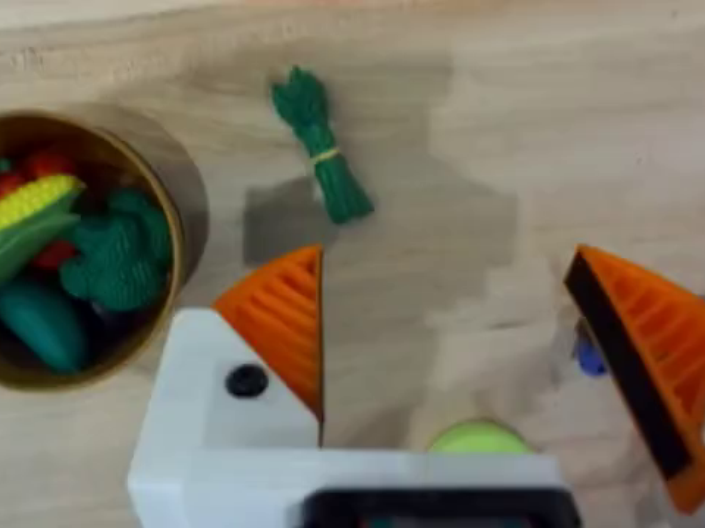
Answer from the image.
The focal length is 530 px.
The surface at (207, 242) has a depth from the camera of 0.351 meters.
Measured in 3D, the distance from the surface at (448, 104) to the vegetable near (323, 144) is 0.091 meters.
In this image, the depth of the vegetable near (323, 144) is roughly 0.332 meters.
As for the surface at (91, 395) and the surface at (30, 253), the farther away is the surface at (91, 395).
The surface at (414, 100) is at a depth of 0.356 meters.
